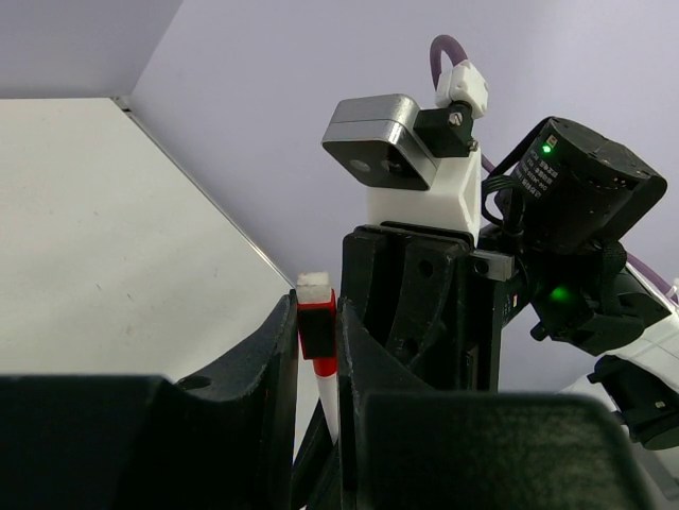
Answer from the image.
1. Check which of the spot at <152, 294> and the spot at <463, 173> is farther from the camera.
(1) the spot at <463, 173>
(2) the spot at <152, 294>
2
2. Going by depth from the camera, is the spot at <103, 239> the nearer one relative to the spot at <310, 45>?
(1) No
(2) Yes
2
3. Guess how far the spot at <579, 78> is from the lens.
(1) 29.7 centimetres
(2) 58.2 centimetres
2
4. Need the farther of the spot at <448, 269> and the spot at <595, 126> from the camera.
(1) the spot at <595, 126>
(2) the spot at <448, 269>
1
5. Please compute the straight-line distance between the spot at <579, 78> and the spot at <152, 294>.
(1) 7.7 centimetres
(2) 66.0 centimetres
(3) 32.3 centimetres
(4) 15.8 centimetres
2
